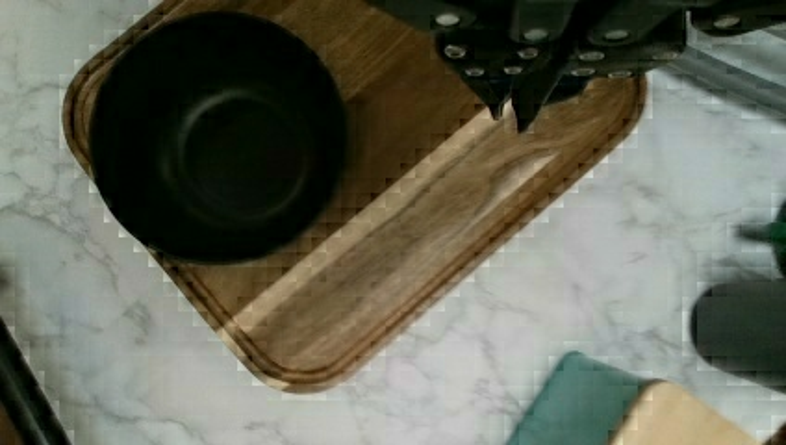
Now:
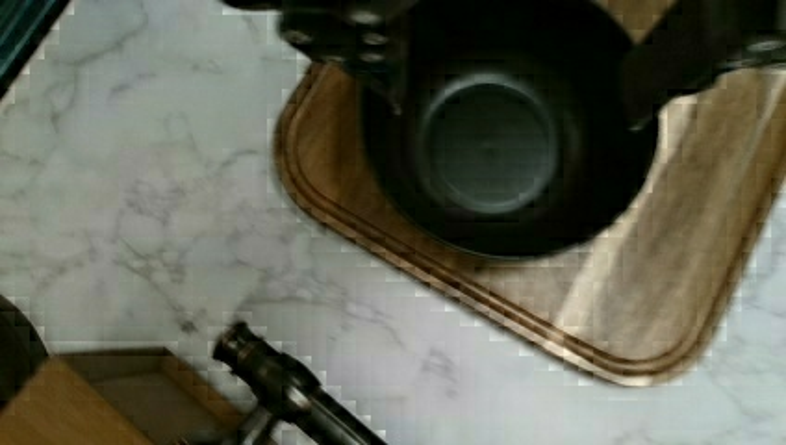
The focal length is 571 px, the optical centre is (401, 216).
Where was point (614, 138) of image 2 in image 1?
[322, 188]
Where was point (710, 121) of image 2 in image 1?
[433, 202]
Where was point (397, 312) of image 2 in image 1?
[122, 261]
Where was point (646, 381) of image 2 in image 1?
[287, 386]
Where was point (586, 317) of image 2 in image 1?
[260, 321]
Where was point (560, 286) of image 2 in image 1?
[253, 288]
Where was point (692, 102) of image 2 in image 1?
[426, 182]
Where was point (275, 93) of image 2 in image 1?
[97, 44]
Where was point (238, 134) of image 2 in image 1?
[53, 68]
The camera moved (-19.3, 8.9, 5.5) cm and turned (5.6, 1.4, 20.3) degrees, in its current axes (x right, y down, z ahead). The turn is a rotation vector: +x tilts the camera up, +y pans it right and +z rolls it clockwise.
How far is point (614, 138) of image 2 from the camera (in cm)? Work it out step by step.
Same point in image 1: (322, 188)
Lens distortion: small
Corrected for the turn = (322, 188) rotated by (-5.6, -1.4, -20.3) degrees = (313, 275)
Parallax in x = 313 − 614 = -301 px
Pixels from centre = 313 − 401 = -88 px
Depth = (focal length × move right − pixels from centre × move ahead) / parallax = (571 × (-19.3) − (-88) × 5.5) / (-301) = (-11020.3 − (-484)) / (-301) = -10536.3 / (-301) = 35.0 cm
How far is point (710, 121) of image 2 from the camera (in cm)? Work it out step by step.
Same point in image 1: (433, 202)
Lens distortion: small
Corrected for the turn = (433, 202) rotated by (-5.6, -1.4, -20.3) degrees = (422, 249)
Parallax in x = 422 − 710 = -288 px
Pixels from centre = 422 − 401 = 21 px
Depth = (focal length × move right − pixels from centre × move ahead) / parallax = (571 × (-19.3) − 21 × 5.5) / (-288) = (-11020.3 − 115.5) / (-288) = -11135.8 / (-288) = 38.7 cm
